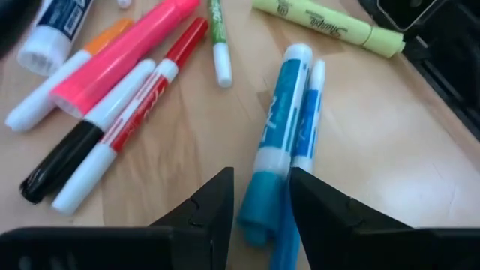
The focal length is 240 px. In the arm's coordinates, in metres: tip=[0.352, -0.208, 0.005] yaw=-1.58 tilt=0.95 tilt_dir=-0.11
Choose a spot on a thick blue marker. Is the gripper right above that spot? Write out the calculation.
Thick blue marker: at (274, 142)
Spot straight below the gripper: (264, 179)
Gap right in the picture ≈ 0.004 m
Gap up in the picture ≈ 0.017 m
Picture right, in the arm's axes = (cos(yaw), sin(yaw)) = (cos(-1.58), sin(-1.58)) = (-0.009, -1.000)
Picture up, in the arm's axes = (-sin(yaw), cos(yaw)) = (1.000, -0.009)
Move = gap right × picture right + gap up × picture up = 0.004 × (-0.009, -1.000) + 0.017 × (1.000, -0.009) = (0.017, -0.004) m
Goal = tip + move = (0.352, -0.208) + (0.017, -0.004) = (0.369, -0.212) m
Distance to move = √(0.017² + (-0.004)²) = 0.017 m
Lined up (within 0.02 m)? 0.017 < 0.02, so yes
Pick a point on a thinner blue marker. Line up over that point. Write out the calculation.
Thinner blue marker: at (307, 128)
Spot straight below the gripper: (264, 179)
Gap right in the picture ≈ 0.024 m
Gap up in the picture ≈ 0.030 m
Picture right, in the arm's axes = (cos(yaw), sin(yaw)) = (cos(-1.58), sin(-1.58)) = (-0.009, -1.000)
Picture up, in the arm's axes = (-sin(yaw), cos(yaw)) = (1.000, -0.009)
Move = gap right × picture right + gap up × picture up = 0.024 × (-0.009, -1.000) + 0.030 × (1.000, -0.009) = (0.030, -0.024) m
Goal = tip + move = (0.352, -0.208) + (0.030, -0.024) = (0.382, -0.232) m
Distance to move = √(0.030² + (-0.024)²) = 0.038 m
Already lined up (within 0.02 m)? 0.038 ≥ 0.02, so no
